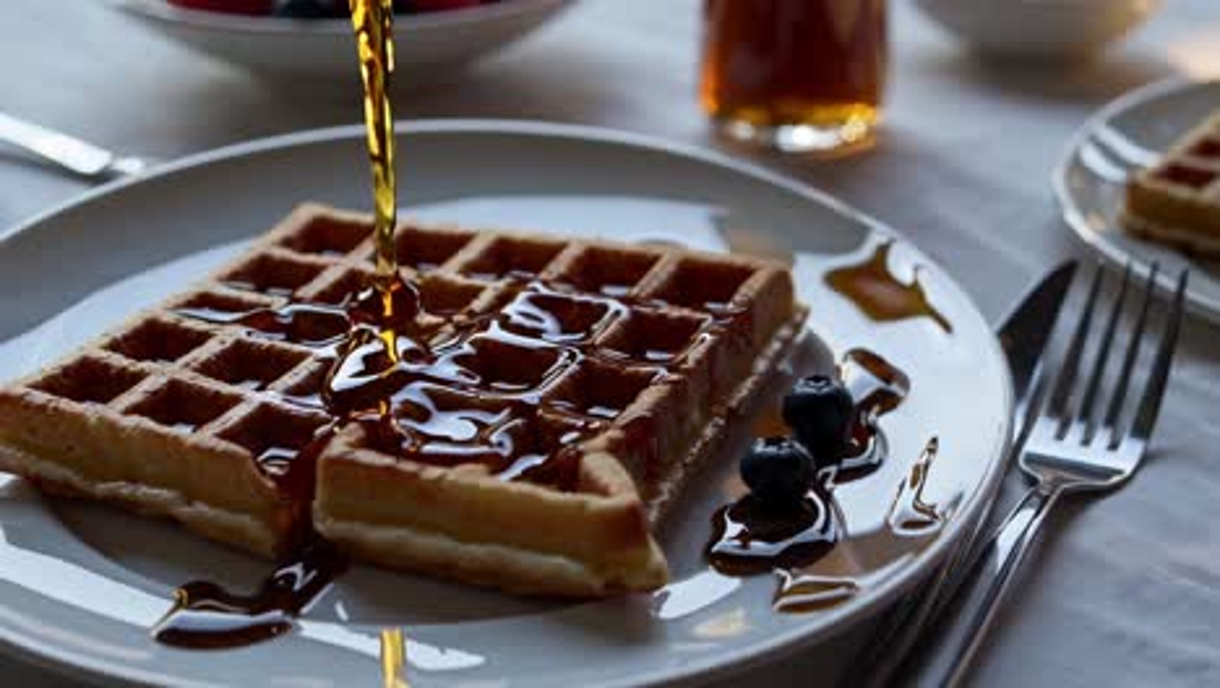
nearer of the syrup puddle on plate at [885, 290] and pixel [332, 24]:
the syrup puddle on plate at [885, 290]
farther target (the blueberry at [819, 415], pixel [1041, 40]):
pixel [1041, 40]
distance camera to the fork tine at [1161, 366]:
498 mm
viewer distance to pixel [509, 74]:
676 mm
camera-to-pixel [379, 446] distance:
447 mm
